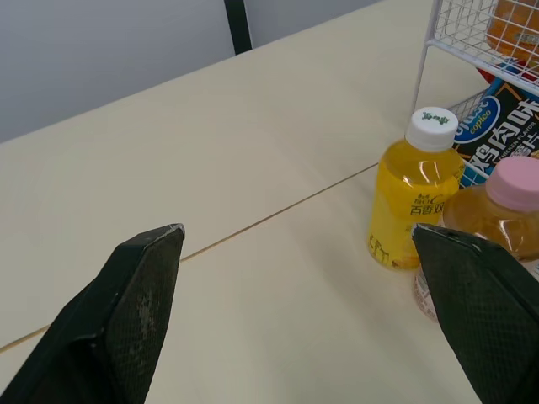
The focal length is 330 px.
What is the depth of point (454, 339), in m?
0.080
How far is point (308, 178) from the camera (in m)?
0.406
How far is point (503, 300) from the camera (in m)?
0.064
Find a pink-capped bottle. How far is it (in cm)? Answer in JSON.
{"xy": [497, 210], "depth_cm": 19.0}
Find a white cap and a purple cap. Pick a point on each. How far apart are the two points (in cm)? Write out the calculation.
White cap: pixel (433, 126), depth ≈ 21.0 cm
Purple cap: pixel (514, 181), depth ≈ 17.5 cm
Offset in the image plane ≈ 4.6 cm
Depth offset = 21.0 − 17.5 = 3.5 cm
Straight-line distance = √(offset in the image plane² + depth offset²) = √(4.6² + 3.5²) = 5.8 cm
